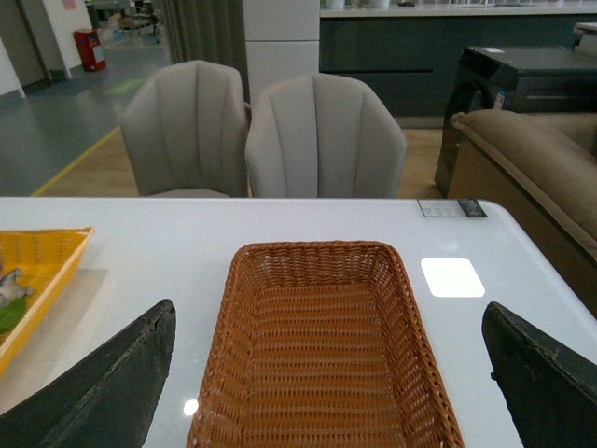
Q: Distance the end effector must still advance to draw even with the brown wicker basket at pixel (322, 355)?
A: 9.8 in.
